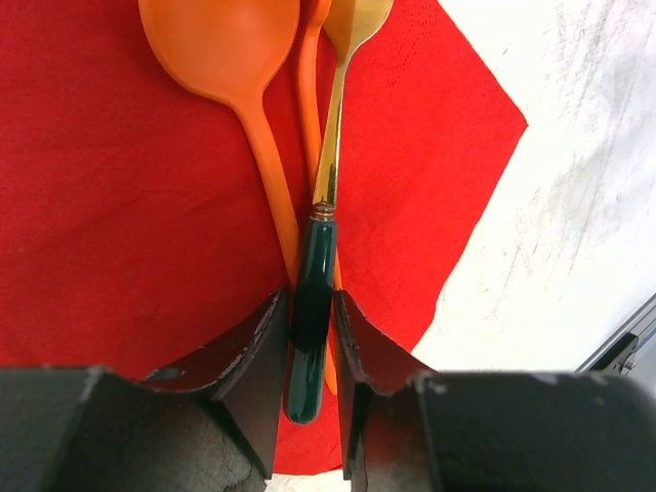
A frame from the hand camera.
Operator: How far across, left or right, is the red paper napkin near column 123, row 205 from the jaws? Give it in inches. A rough figure will do.
Robot: Left: 2 in.
Operator: Is 4.1 in more than the distance from the fingertips to the orange fork near column 308, row 72? Yes or no?
Robot: Yes.
Operator: fingertips to the orange spoon near column 220, row 41, forward component along the tool axis only? Give it in inches. A rough figure will do.
Robot: Roughly 1 in.
Operator: Is the dark green handle near column 311, row 297 less than 1 in from the gripper's fingertips? Yes or no?
Robot: Yes.
